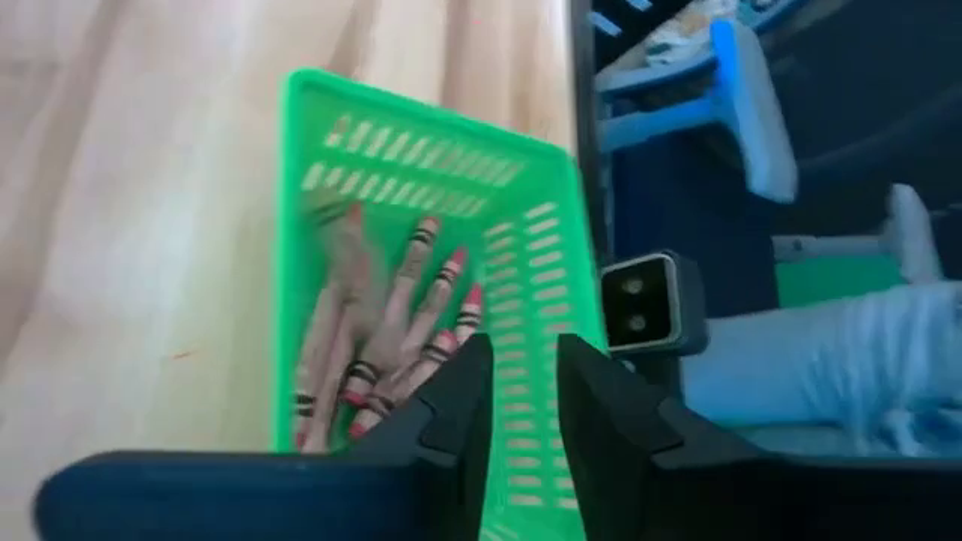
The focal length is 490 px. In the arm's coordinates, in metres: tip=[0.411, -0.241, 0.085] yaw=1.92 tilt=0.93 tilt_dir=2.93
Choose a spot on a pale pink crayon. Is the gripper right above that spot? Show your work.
Pale pink crayon: pixel (469, 316)
Spot straight below the gripper: (379, 403)
Error right in the picture ≈ 0.036 m
Error up in the picture ≈ 0.039 m
Picture right, in the arm's axes = (cos(yaw), sin(yaw)) = (cos(1.92), sin(1.92)) = (-0.342, 0.940)
Picture up, in the arm's axes = (-sin(yaw), cos(yaw)) = (-0.940, -0.342)
Move = error right * picture right + error up * picture up = 0.036 * (-0.342, 0.940) + 0.039 * (-0.940, -0.342) = (-0.049, 0.021) m
Target = tip + move = (0.411, -0.241) + (-0.049, 0.021) = (0.362, -0.220) m
Length of the move = sqrt((-0.049)^2 + 0.021^2) = 0.053 m
Lined up (within 0.02 m)? 0.053 >= 0.02, so no
